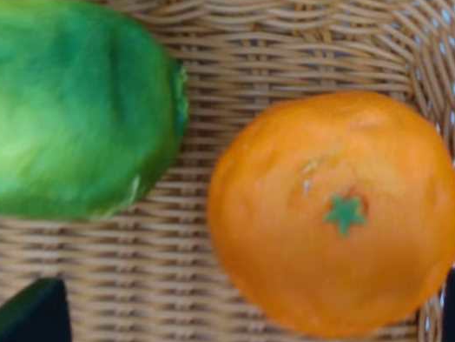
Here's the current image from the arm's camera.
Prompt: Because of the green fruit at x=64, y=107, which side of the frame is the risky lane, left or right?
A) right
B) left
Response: B) left

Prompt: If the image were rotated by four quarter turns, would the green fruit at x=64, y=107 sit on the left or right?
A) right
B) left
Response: B) left

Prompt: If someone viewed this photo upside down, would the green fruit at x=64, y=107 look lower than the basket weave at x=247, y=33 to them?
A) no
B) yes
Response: A) no

